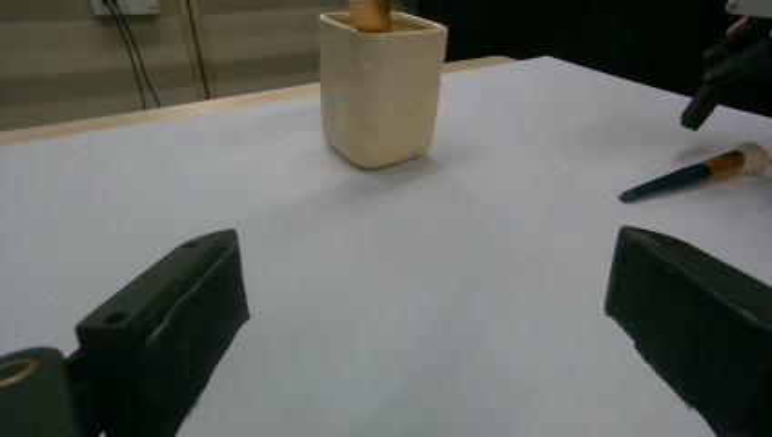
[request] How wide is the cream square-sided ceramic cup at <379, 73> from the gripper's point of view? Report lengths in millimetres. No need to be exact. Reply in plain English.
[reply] About 97 millimeters.
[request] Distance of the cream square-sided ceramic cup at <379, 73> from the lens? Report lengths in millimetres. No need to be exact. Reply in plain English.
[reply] It's 280 millimeters away.
